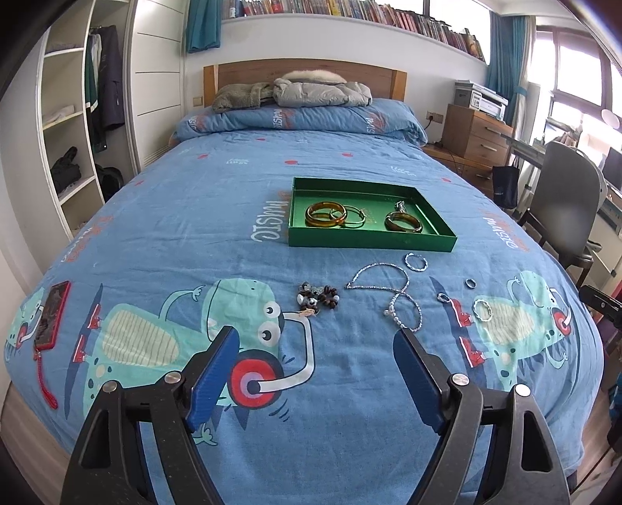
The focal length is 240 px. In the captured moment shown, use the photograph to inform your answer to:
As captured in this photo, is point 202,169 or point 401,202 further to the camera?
point 202,169

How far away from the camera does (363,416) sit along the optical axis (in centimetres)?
19.8

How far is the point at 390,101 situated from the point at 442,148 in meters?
0.612

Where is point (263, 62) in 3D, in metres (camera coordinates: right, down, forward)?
(-0.386, -1.489, 1.260)

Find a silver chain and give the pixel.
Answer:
(393, 289)

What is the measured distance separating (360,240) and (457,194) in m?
0.511

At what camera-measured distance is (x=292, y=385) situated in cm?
22.3

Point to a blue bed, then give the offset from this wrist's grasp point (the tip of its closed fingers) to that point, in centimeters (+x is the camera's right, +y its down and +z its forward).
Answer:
[194, 233], offset (-22.0, -9.1, 26.2)

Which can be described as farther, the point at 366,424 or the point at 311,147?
the point at 311,147

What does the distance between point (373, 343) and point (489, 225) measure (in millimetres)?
496

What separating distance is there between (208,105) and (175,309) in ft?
6.060

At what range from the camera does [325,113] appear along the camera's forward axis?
1.180m

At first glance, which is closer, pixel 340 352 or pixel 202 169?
pixel 340 352

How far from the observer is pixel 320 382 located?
22.8 cm

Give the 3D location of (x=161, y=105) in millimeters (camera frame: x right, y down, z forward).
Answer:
(-1082, -1112, 1132)

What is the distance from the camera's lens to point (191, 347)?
0.243 meters

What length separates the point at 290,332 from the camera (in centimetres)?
26.9

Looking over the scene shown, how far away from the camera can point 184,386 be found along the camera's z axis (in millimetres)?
67

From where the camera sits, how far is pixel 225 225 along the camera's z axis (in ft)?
1.357
